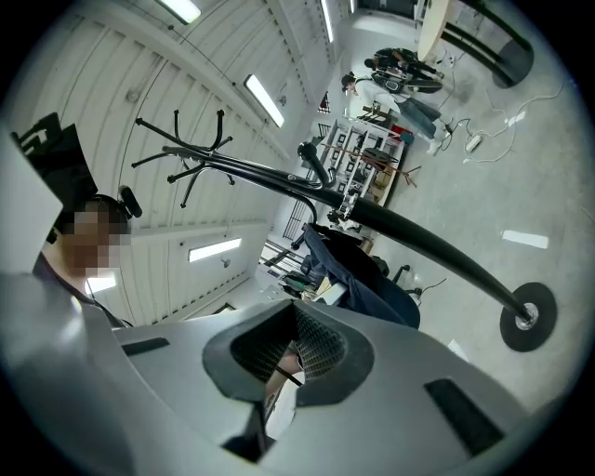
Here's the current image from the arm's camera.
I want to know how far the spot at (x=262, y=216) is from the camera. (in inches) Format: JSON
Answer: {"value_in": 149.3}
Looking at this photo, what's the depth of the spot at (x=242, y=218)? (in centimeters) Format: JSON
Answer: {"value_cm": 297.8}
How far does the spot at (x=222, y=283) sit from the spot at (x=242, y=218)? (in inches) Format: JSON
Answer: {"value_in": 71.7}
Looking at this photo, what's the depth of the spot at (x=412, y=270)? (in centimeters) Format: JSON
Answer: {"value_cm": 117.3}
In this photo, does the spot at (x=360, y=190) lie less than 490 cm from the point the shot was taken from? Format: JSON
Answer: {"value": true}
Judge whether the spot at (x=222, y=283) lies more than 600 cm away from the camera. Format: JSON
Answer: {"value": false}
